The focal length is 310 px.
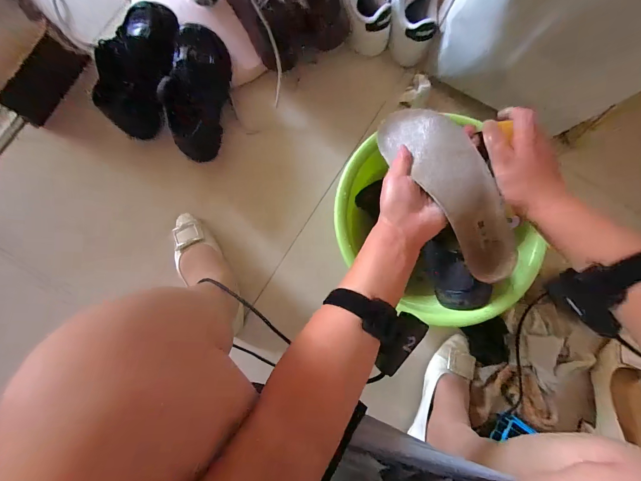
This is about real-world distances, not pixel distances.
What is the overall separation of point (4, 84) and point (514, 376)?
1102mm

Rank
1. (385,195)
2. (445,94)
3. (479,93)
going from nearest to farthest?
(385,195)
(479,93)
(445,94)

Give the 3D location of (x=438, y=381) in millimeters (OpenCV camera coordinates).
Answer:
(223, 266, 589)

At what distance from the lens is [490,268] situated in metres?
0.37

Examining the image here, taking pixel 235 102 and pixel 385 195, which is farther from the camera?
pixel 235 102

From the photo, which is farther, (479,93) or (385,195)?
(479,93)

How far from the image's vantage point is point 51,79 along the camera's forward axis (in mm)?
606

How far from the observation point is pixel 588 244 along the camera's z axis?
0.966 feet

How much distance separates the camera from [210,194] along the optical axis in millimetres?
736

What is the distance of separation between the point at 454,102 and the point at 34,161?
3.113 feet

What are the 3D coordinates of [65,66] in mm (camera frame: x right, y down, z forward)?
(-521, -356, 616)

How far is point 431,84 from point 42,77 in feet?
2.60

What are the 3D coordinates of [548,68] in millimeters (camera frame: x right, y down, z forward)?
(385, -291, 526)

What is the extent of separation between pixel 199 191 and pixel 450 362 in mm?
656

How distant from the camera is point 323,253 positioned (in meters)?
0.65

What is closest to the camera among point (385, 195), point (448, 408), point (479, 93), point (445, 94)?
point (385, 195)

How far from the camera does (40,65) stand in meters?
0.58

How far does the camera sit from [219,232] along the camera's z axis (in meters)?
0.61

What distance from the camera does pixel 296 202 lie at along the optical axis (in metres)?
0.64

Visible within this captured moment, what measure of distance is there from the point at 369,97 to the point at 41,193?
78.4cm

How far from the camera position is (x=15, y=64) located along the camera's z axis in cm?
54.4

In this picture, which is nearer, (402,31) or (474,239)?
(474,239)

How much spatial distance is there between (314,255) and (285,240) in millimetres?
70
